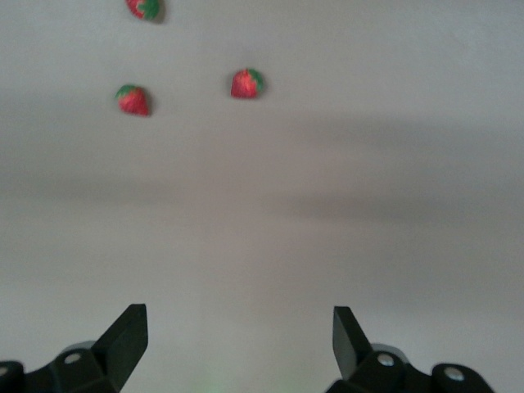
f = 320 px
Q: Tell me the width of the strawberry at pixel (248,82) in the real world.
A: 3.5 cm, roughly.
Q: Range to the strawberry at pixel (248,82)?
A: 34.7 cm from the camera.
